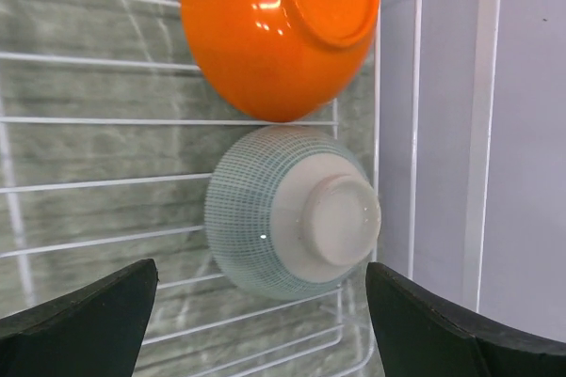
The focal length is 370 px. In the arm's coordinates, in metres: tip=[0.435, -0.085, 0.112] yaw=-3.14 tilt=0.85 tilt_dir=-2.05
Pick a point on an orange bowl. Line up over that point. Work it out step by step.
Orange bowl: at (278, 56)
Spot straight below the gripper: (205, 240)
Error right in the image ≈ 0.027 m
Error up in the image ≈ 0.095 m
Image right, in the arm's axes = (cos(yaw), sin(yaw)) = (cos(-3.14), sin(-3.14)) = (-1.000, -0.002)
Image up, in the arm's axes = (-sin(yaw), cos(yaw)) = (0.002, -1.000)
Move = error right · image right + error up · image up = 0.027 · (-1.000, -0.002) + 0.095 · (0.002, -1.000) = (-0.027, -0.095) m
Target = tip + move = (0.435, -0.085) + (-0.027, -0.095) = (0.408, -0.180) m
Length of the move = √((-0.027)² + (-0.095)²) = 0.099 m
Lined up before the move (within 0.02 m)? 0.099 ≥ 0.02, so no
